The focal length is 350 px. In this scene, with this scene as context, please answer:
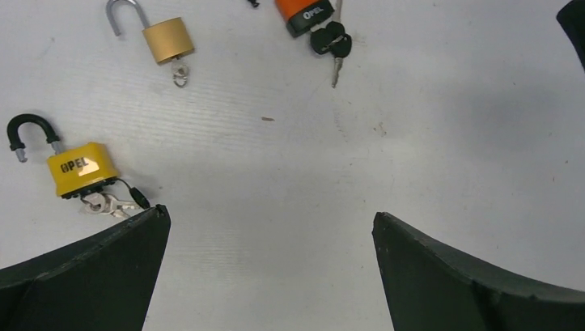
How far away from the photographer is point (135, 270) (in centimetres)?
11.6

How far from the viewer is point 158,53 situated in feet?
1.03

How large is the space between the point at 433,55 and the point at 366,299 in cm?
28.5

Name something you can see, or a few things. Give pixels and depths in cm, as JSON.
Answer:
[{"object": "yellow padlock", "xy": [82, 169], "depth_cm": 28.8}, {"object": "small key", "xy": [180, 72], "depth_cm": 32.8}, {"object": "brass padlock", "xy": [167, 40], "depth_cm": 31.6}, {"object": "orange padlock", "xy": [304, 3], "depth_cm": 33.6}, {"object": "silver key", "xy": [106, 205], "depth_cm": 31.3}]

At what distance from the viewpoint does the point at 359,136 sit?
383mm

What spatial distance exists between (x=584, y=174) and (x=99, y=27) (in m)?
0.60

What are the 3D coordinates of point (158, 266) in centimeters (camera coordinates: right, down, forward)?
(-5.4, 4.1, 13.8)

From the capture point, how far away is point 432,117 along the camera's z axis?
0.41 metres

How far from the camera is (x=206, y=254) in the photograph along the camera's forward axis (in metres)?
0.35

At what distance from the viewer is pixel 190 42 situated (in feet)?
1.07

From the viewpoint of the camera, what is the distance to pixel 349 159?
0.38 meters

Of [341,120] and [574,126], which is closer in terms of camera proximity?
[341,120]

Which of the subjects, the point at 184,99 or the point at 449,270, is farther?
the point at 184,99

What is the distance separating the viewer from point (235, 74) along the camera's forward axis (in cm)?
34.5

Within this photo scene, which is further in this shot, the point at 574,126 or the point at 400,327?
the point at 574,126

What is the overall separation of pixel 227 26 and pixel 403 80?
19.7 cm

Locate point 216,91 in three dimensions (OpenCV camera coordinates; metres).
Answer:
(-0.074, -0.071, 0.341)

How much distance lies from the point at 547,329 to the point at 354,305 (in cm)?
36.9
